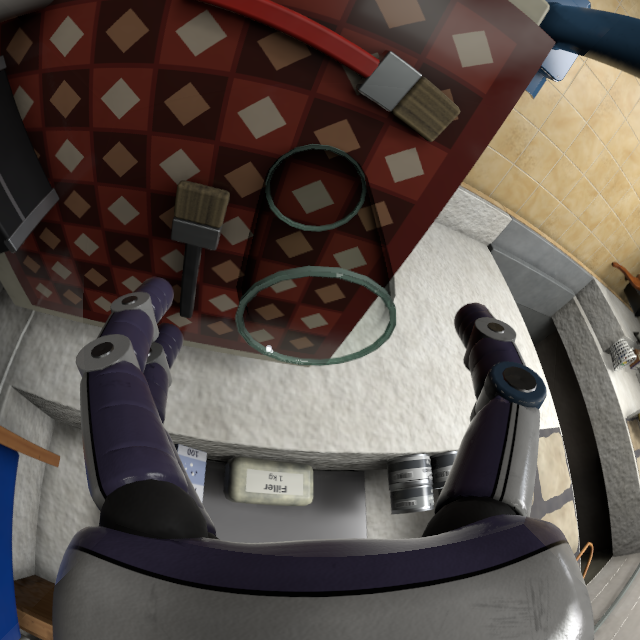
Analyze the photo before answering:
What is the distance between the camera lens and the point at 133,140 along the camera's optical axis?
195 mm

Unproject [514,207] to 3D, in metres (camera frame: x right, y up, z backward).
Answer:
(1.037, 0.600, -1.300)

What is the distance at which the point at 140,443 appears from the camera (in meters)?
0.045

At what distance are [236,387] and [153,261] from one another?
1.044 ft

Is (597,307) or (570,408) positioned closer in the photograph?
(597,307)

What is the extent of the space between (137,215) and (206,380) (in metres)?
0.364

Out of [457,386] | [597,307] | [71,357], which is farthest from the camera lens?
[597,307]

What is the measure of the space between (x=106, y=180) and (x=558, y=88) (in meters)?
1.609

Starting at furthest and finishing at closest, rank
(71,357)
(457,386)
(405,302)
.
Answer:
(405,302)
(457,386)
(71,357)

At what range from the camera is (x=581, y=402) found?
163.6 cm

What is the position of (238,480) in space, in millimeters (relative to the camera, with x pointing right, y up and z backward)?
(-168, -332, -548)

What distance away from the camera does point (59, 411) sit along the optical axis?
45.0 cm

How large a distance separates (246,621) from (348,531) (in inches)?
32.75

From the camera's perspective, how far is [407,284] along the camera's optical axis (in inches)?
36.71

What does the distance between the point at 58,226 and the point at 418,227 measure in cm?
41.5

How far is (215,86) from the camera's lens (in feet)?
0.558

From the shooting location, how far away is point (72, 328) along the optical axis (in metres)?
0.485

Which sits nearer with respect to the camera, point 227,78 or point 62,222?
point 227,78

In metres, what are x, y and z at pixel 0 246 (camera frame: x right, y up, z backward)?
(-0.307, 0.071, -0.166)

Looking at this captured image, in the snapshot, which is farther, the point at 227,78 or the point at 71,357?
the point at 71,357

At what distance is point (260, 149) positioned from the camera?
219 mm

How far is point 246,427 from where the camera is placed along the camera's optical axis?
0.522m

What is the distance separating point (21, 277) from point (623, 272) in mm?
3068
